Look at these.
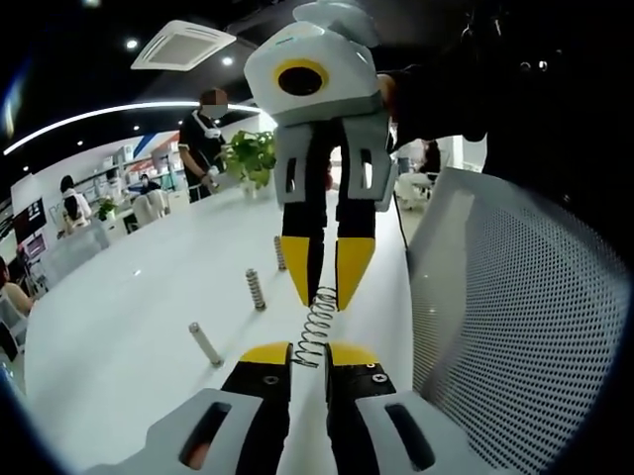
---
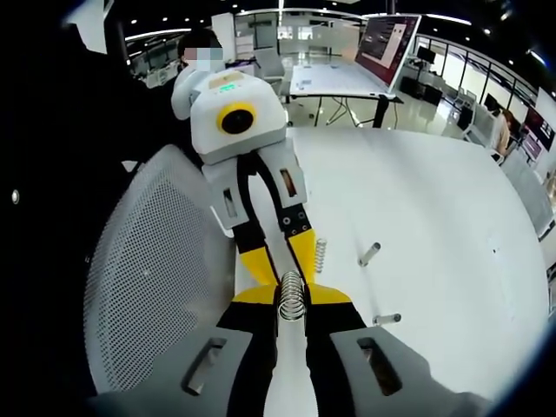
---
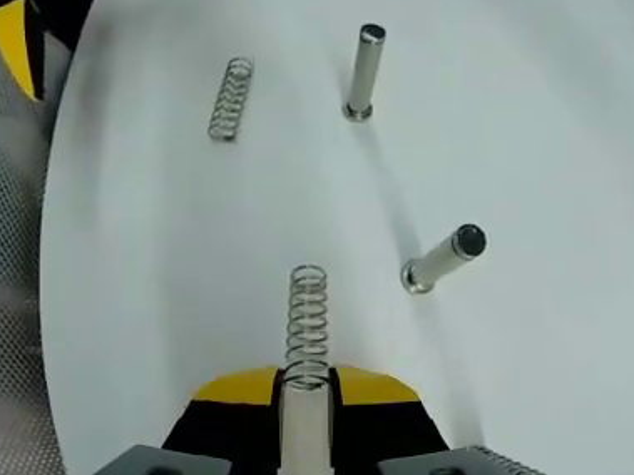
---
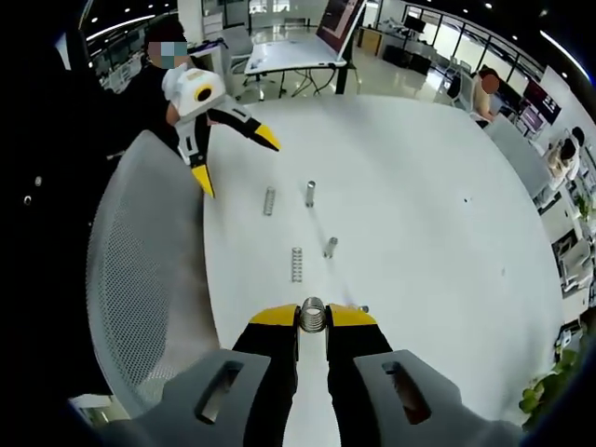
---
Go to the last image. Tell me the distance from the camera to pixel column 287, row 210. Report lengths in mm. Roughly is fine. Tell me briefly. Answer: The depth at pixel column 287, row 210 is 341 millimetres.
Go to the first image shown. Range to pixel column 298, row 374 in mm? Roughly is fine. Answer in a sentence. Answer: The z-distance from the camera to pixel column 298, row 374 is 169 millimetres.
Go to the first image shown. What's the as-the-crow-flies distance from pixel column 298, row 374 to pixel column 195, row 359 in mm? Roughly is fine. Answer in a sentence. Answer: The 3D distance between pixel column 298, row 374 and pixel column 195, row 359 comes to 120 millimetres.
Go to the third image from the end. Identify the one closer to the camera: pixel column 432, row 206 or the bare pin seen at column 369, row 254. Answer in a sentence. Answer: Comparing how far pixel column 432, row 206 and the bare pin seen at column 369, row 254 are from the camera, the nearer is the bare pin seen at column 369, row 254.
